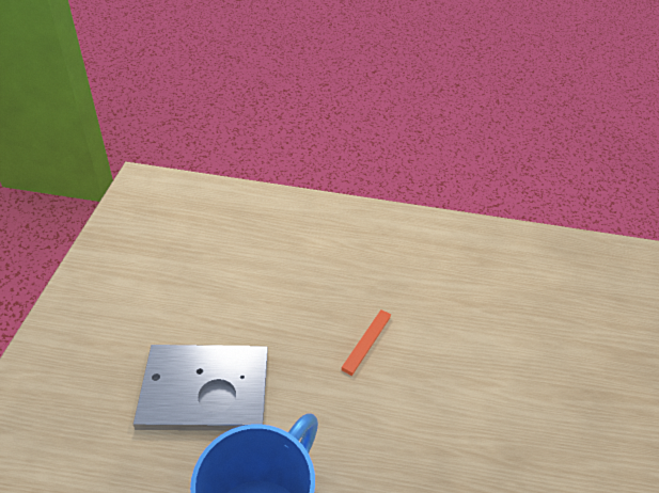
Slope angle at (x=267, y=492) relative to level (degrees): 0
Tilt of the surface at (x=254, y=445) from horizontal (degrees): 90
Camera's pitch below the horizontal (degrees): 45
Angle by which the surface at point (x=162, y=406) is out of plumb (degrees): 90
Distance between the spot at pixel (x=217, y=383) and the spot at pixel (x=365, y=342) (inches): 6
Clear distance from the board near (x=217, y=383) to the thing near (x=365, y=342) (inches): 3
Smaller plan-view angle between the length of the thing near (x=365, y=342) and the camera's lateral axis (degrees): 60
